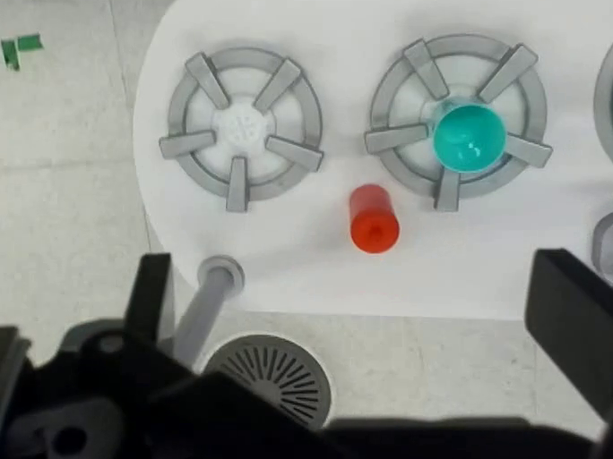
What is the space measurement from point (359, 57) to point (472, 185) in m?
0.145

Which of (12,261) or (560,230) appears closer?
(560,230)

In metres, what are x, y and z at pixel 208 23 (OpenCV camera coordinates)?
(-0.085, -0.179, 0.559)

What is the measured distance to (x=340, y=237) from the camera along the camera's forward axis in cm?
61.1

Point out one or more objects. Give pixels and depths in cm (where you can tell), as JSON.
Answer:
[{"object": "ring-shaped burner", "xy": [394, 139]}, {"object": "teal cup", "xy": [469, 139], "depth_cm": 51.3}]

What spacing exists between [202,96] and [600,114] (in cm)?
33.1

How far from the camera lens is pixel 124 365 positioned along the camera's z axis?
10.7 cm

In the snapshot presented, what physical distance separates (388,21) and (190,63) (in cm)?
17.0

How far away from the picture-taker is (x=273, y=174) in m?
0.599

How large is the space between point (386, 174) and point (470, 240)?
0.308ft

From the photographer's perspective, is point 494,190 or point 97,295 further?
point 97,295

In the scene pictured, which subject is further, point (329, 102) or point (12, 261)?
point (12, 261)

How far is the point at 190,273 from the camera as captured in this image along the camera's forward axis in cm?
64.3

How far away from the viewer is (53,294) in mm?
1204

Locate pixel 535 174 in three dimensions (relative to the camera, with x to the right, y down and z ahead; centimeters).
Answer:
(19.0, -4.6, 57.4)

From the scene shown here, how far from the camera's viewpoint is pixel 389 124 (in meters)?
0.569

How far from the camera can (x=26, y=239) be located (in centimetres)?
116.8

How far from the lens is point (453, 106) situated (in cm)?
52.2
